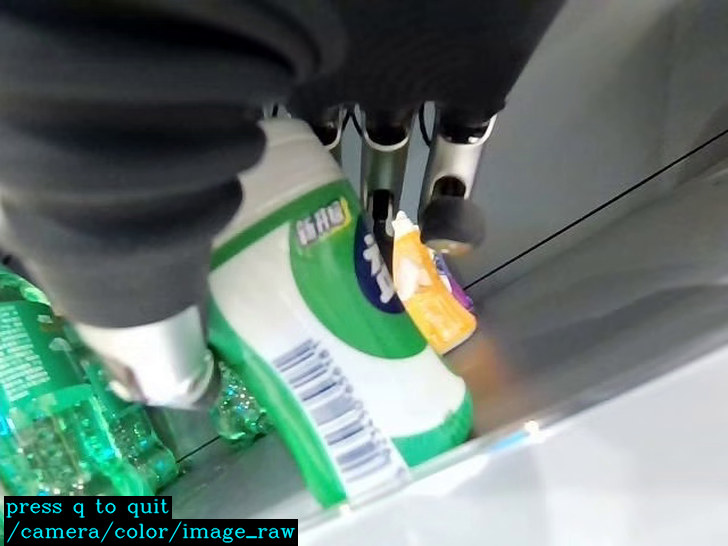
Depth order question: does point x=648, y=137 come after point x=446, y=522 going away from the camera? Yes
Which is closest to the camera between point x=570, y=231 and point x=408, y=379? Point x=408, y=379
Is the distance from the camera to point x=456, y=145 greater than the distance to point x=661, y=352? Yes
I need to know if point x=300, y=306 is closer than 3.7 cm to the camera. No
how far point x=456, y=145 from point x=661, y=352 7.6 cm
